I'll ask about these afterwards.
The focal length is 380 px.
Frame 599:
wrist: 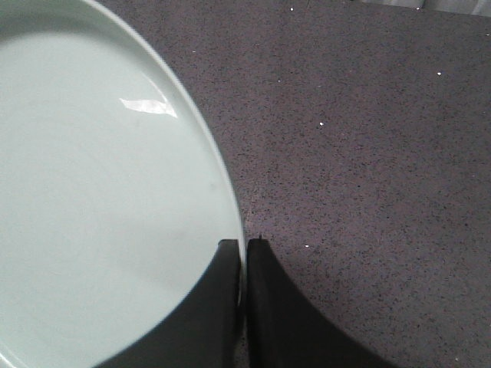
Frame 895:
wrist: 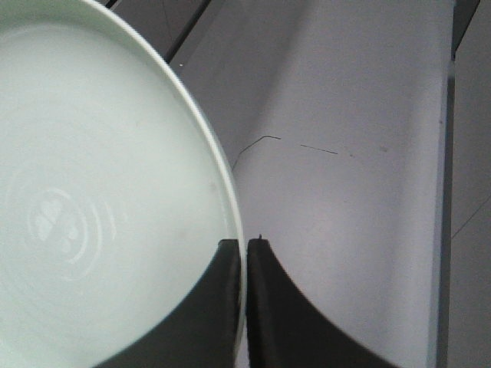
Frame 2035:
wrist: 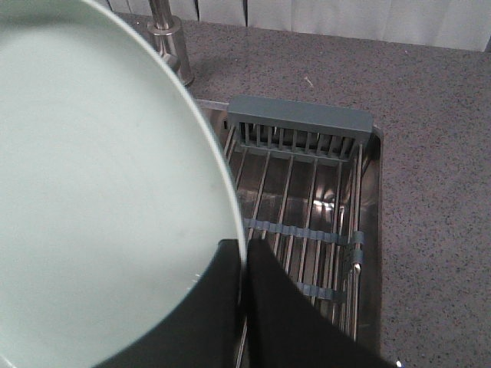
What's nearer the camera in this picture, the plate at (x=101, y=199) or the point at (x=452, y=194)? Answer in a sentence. From the camera's viewpoint, the closer of the plate at (x=101, y=199) and the point at (x=452, y=194) is the plate at (x=101, y=199).
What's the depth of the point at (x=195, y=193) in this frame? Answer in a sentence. Relative to the camera, the point at (x=195, y=193) sits at a depth of 14.3cm.
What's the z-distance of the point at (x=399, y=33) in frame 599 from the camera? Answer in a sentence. In camera coordinates, the point at (x=399, y=33) in frame 599 has a depth of 62.3cm.
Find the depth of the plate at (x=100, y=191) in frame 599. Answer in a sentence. The distance between the lens and the plate at (x=100, y=191) in frame 599 is 15.3cm.
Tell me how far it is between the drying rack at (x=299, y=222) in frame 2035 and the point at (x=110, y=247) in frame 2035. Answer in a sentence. In the real scene, the drying rack at (x=299, y=222) in frame 2035 and the point at (x=110, y=247) in frame 2035 are separated by 36.0cm, point to point.
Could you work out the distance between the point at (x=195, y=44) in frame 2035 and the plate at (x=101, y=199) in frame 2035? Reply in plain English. Straight-line distance, the point at (x=195, y=44) in frame 2035 to the plate at (x=101, y=199) in frame 2035: 49.0cm.
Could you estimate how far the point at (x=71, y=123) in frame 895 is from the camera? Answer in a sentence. The distance from the camera to the point at (x=71, y=123) in frame 895 is 15.2cm.
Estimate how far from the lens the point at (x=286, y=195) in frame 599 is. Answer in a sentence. By my estimate, the point at (x=286, y=195) in frame 599 is 44.5cm from the camera.
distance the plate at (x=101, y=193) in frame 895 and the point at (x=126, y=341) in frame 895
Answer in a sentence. The vector from the plate at (x=101, y=193) in frame 895 to the point at (x=126, y=341) in frame 895 has a length of 6.2cm.
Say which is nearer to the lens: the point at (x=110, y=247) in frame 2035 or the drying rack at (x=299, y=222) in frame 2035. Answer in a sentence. The point at (x=110, y=247) in frame 2035 and the drying rack at (x=299, y=222) in frame 2035 differ in depth, and the closer of them is the point at (x=110, y=247) in frame 2035.
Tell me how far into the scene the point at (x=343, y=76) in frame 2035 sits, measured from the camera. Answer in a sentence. The image puts the point at (x=343, y=76) in frame 2035 at a depth of 53.9cm.
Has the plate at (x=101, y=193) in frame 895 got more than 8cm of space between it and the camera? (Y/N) Y
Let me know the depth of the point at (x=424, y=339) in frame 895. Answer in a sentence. Seen from the camera, the point at (x=424, y=339) in frame 895 lies at a depth of 106.7cm.
